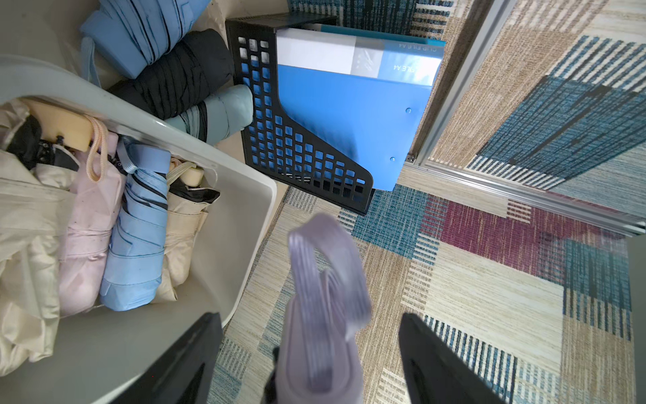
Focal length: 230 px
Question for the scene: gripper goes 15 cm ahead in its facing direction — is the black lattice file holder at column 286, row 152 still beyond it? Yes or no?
yes
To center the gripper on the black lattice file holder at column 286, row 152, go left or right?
left
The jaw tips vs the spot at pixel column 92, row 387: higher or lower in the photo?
higher
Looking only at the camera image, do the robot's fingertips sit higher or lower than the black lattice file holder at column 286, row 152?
lower
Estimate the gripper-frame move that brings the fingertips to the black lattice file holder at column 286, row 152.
left by 5.0 cm, down by 3.5 cm, forward by 35.2 cm
